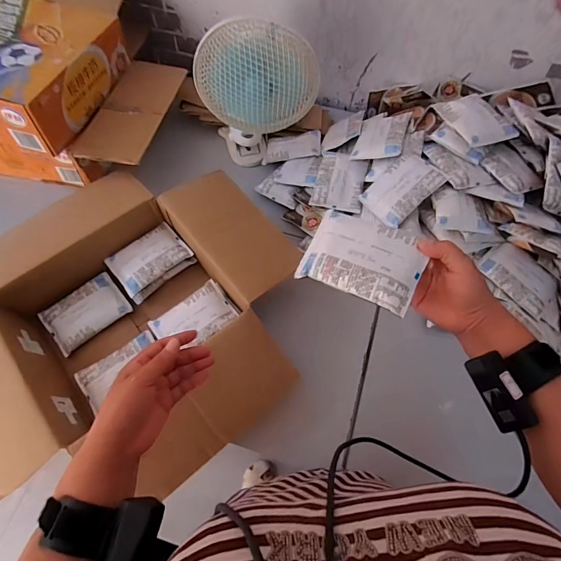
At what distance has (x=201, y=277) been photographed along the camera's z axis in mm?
693

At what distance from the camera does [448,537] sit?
209 millimetres

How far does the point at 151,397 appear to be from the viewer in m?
0.37

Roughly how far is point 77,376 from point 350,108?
0.84m

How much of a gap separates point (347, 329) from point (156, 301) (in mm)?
350

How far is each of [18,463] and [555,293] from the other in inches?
33.85

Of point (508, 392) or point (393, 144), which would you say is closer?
point (508, 392)

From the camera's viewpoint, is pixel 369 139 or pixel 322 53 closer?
pixel 369 139

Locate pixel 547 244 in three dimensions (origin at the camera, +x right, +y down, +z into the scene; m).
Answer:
(0.431, -0.058, 0.582)

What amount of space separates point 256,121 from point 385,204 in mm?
312

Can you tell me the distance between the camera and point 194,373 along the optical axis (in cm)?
43.7

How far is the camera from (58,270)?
59.8 centimetres

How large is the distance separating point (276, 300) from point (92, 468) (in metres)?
0.34

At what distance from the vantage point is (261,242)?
0.59 meters

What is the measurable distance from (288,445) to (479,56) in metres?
0.82

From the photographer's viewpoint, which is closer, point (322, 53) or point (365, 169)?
point (365, 169)

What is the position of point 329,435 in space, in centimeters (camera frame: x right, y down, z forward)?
(7.6, 24.0, 56.0)

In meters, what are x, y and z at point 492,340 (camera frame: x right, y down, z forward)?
(0.214, 0.060, 0.364)

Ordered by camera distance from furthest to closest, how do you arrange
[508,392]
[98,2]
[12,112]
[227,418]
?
[98,2] > [12,112] > [227,418] > [508,392]

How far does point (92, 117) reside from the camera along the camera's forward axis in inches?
28.71

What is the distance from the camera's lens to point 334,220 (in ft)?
1.40

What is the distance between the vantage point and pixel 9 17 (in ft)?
2.27

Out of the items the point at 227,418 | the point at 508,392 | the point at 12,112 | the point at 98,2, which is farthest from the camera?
the point at 98,2
